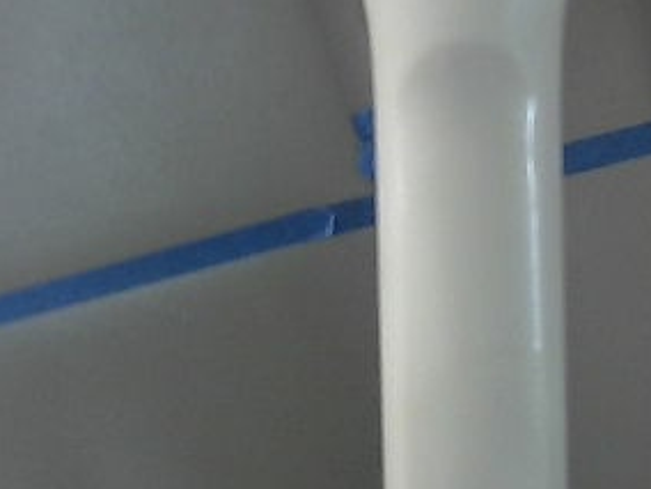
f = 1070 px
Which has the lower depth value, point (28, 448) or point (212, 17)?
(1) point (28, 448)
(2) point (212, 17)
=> 2
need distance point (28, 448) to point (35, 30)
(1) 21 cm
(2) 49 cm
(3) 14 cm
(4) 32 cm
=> 3
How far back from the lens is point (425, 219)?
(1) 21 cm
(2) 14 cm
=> 2
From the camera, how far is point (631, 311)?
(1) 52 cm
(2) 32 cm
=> 2
